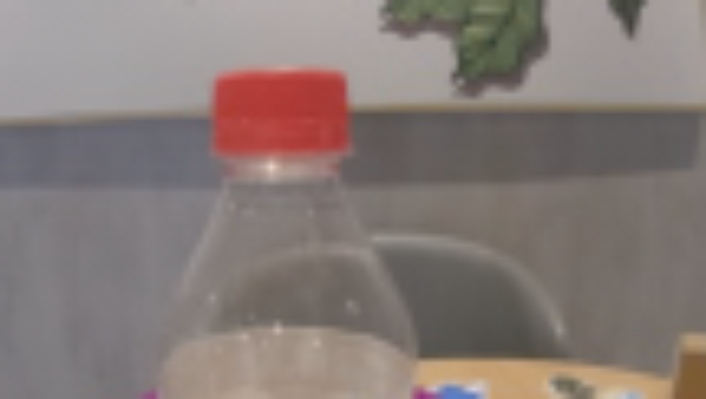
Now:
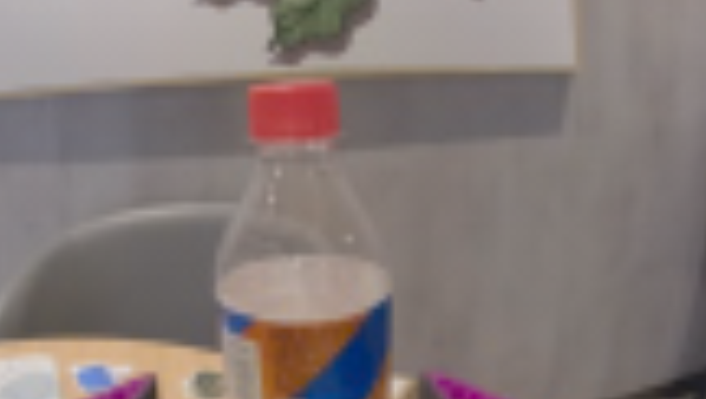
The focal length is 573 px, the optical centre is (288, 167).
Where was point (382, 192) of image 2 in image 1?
[546, 223]
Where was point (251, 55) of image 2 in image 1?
[435, 86]
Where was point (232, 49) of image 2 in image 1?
[416, 78]
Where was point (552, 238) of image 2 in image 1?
[684, 266]
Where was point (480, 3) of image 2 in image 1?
[633, 43]
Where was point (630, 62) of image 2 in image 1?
out of view
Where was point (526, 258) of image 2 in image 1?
[662, 285]
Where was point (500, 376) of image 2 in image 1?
hidden
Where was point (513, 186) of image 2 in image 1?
[655, 216]
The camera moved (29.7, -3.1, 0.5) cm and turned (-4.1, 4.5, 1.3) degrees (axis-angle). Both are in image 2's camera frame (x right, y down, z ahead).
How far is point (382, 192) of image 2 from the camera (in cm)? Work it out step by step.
Same point in image 1: (546, 223)
Lens distortion: too large to triangulate
Estimated depth ≈ 130.2 cm
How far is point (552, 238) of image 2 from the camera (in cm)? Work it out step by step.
Same point in image 1: (684, 266)
Lens distortion: too large to triangulate
Estimated depth ≈ 134.5 cm
